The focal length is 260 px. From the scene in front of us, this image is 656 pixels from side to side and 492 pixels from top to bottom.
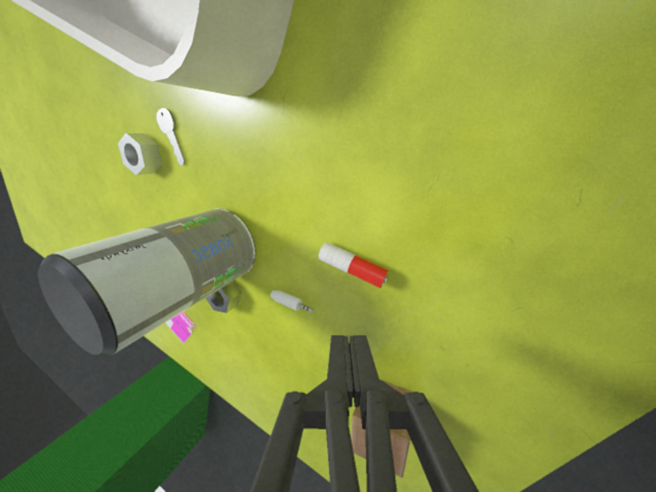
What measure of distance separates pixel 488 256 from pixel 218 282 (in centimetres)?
18.8

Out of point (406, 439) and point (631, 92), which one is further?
point (406, 439)

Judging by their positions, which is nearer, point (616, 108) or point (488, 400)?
point (616, 108)

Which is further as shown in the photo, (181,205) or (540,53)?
(181,205)

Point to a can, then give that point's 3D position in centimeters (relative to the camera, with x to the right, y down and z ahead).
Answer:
(144, 277), at (-10.7, 1.8, 15.3)

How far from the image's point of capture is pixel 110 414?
56.55 inches

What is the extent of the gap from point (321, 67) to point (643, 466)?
1335mm

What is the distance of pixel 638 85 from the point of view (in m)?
0.110

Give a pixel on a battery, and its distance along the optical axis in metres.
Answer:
[354,264], 0.184 metres

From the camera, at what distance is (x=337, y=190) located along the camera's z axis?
0.606 ft

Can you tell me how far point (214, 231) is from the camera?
0.203 meters

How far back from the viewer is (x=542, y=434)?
180 mm

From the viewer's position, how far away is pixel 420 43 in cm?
13.7

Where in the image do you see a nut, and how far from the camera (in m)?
(230,298), 0.255 m

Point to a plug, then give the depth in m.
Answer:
(289, 300), 0.230 m

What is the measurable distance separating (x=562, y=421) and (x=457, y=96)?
0.213 meters

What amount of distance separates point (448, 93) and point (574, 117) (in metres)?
0.057

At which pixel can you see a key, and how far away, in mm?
(169, 128), 230 mm

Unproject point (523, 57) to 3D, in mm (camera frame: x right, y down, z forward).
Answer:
(91, -87, 122)

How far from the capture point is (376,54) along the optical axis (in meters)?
0.147

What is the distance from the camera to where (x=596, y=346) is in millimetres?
149

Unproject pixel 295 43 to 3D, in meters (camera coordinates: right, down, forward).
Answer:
(-0.020, -0.126, 0.164)
